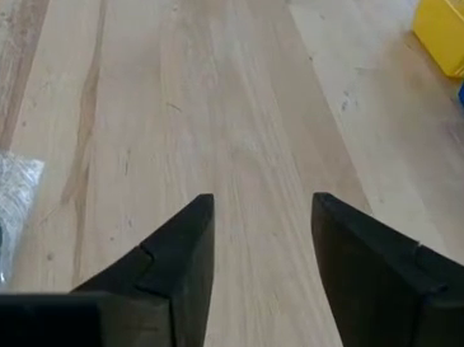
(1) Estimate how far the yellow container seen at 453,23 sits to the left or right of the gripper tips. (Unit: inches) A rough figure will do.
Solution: Right by 9 in.
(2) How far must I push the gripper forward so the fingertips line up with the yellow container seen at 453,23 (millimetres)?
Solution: Roughly 321 mm.
